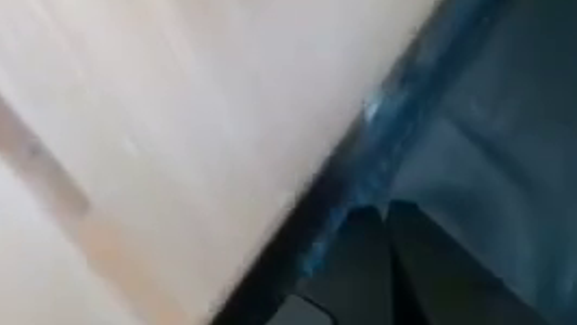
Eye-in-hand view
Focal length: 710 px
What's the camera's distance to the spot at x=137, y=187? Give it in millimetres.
That's 190 mm.

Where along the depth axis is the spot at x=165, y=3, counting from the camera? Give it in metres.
I'd estimate 0.190 m.

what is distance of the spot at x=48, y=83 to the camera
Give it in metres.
Its depth is about 0.189 m.

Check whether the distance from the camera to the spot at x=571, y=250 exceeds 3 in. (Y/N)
Y

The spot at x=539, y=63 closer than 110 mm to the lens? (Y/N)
N

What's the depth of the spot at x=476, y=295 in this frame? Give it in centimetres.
Roughly 7.4 cm.

